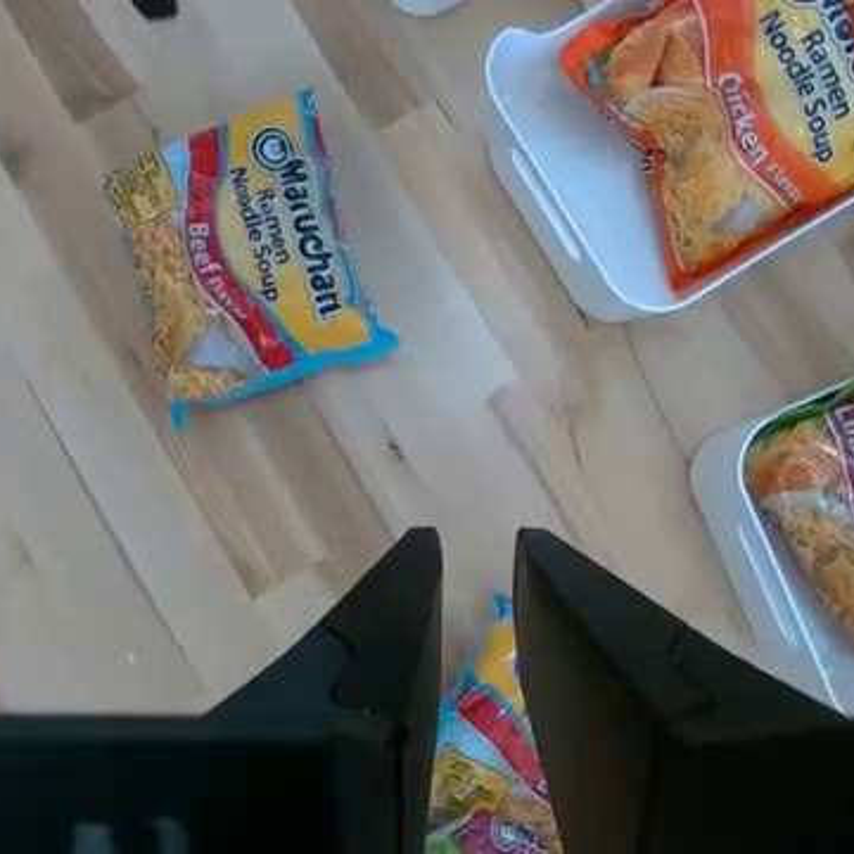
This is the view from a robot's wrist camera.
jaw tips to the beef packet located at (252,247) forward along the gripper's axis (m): 0.27
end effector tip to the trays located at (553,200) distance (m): 0.25
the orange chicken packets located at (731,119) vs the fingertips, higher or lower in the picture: higher
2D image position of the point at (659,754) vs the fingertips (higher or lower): lower
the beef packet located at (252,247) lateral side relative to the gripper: left
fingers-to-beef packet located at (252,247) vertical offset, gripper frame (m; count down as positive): -0.01
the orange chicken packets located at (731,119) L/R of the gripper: right
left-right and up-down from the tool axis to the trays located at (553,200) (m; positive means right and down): 0.05, -0.03
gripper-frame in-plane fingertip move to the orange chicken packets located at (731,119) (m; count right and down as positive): 0.13, -0.07
